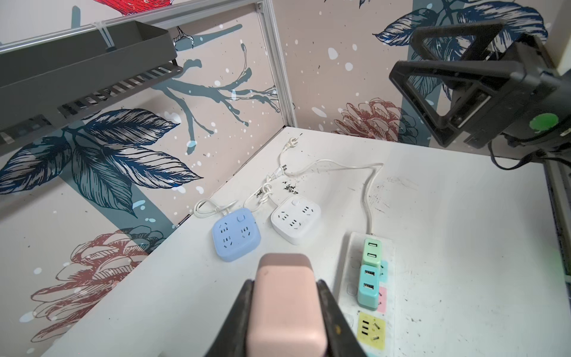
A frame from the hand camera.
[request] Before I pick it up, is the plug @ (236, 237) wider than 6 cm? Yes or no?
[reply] yes
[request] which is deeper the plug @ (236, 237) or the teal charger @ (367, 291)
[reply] plug
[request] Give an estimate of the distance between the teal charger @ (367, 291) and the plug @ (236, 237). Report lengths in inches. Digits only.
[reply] 11
